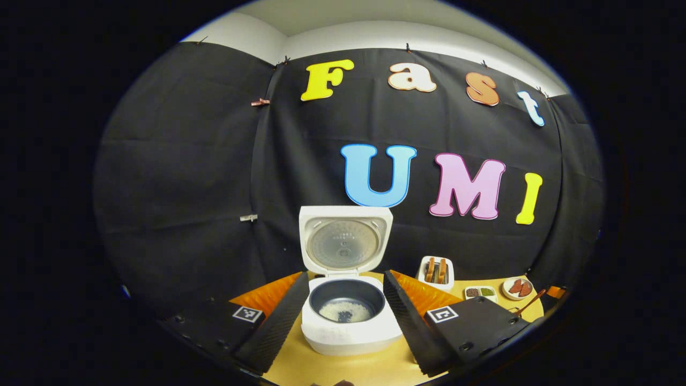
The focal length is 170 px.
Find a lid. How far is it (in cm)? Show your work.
Location: (344, 231)
Opposite edges: (300, 240), (387, 240)
Size in pixels = 387 - 300 = 87 px
Actual size ≈ 23.9 cm
Depth = focal length * actual size / size in pixels = 170 * 23.9 / 87 = 46.7 cm
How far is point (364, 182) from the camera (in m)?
0.728
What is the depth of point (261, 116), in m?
0.790
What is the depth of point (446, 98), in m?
0.573
